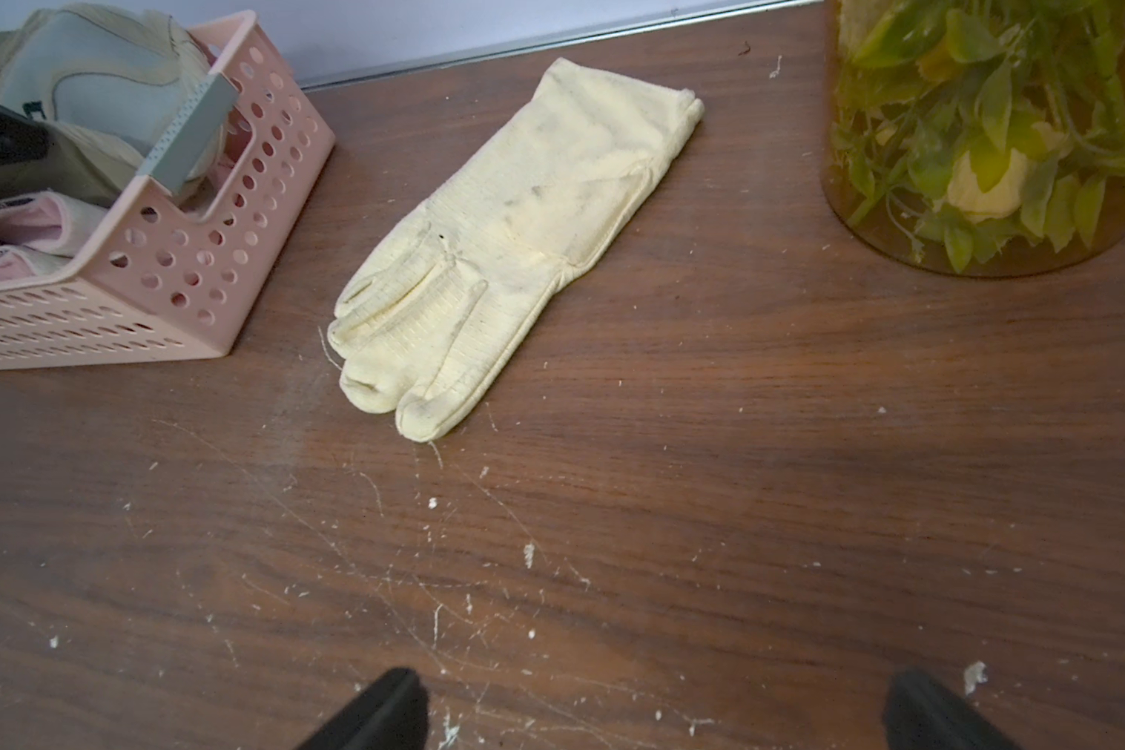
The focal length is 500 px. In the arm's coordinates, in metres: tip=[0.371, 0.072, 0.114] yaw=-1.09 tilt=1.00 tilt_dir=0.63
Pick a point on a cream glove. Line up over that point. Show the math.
Cream glove: at (443, 301)
Spot straight below the gripper: (696, 704)
Error right in the picture ~ -0.130 m
Error up in the picture ~ 0.185 m
Picture right, in the arm's axes = (cos(yaw), sin(yaw)) = (cos(-1.09), sin(-1.09)) = (0.462, -0.887)
Picture up, in the arm's axes = (-sin(yaw), cos(yaw)) = (0.887, 0.462)
Move = error right * picture right + error up * picture up = -0.130 * (0.462, -0.887) + 0.185 * (0.887, 0.462) = (0.104, 0.201) m
Target = tip + move = (0.371, 0.072) + (0.104, 0.201) = (0.475, 0.273) m
Distance to move = sqrt(0.104**2 + 0.201**2) = 0.226 m
Lined up already (within 0.02 m)? 0.226 >= 0.02, so no
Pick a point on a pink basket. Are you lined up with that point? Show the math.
Pink basket: at (156, 291)
Spot straight below the gripper: (696, 704)
Error right in the picture ~ -0.290 m
Error up in the picture ~ 0.190 m
Picture right, in the arm's axes = (cos(yaw), sin(yaw)) = (cos(-1.09), sin(-1.09)) = (0.462, -0.887)
Picture up, in the arm's axes = (-sin(yaw), cos(yaw)) = (0.887, 0.462)
Move = error right * picture right + error up * picture up = -0.290 * (0.462, -0.887) + 0.190 * (0.887, 0.462) = (0.035, 0.345) m
Target = tip + move = (0.371, 0.072) + (0.035, 0.345) = (0.406, 0.417) m
Distance to move = sqrt(0.035**2 + 0.345**2) = 0.347 m
Lined up (within 0.02 m)? 0.347 >= 0.02, so no
